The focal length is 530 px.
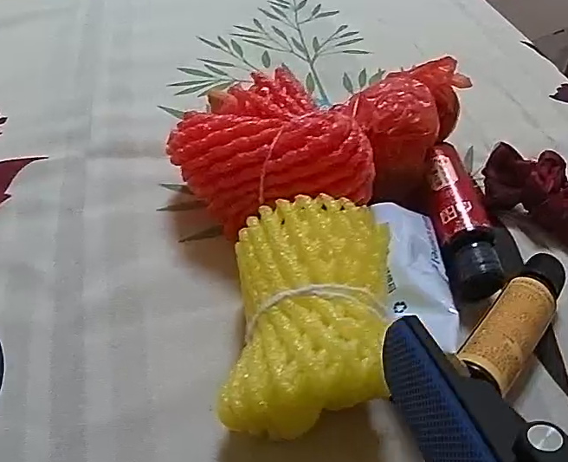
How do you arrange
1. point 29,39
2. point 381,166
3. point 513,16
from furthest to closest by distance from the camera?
point 513,16, point 29,39, point 381,166

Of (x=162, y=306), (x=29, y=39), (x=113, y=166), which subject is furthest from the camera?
(x=29, y=39)

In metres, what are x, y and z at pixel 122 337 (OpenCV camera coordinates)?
(-0.056, 0.039, 0.181)

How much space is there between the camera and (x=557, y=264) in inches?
7.71

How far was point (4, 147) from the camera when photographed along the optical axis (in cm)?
24.1

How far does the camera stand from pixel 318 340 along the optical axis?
0.439ft

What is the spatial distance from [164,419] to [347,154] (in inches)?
4.25

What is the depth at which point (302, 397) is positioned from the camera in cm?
13.0

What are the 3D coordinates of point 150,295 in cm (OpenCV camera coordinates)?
(-4.9, 2.4, 19.4)

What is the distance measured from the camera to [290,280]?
0.487 feet

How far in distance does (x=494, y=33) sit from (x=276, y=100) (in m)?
0.27

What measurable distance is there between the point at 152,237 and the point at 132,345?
0.166 ft

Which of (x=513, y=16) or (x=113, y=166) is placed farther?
(x=513, y=16)

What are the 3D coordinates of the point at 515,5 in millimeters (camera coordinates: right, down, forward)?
(567, -505, 1089)

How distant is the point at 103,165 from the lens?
239mm

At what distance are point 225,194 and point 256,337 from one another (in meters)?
0.07

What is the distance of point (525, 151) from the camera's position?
0.905ft

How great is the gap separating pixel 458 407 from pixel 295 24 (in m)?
0.31

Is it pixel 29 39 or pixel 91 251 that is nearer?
pixel 91 251

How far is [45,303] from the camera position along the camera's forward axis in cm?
18.6

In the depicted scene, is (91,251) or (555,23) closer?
(91,251)

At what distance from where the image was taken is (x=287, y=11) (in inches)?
14.23

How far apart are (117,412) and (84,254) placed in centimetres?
7.0
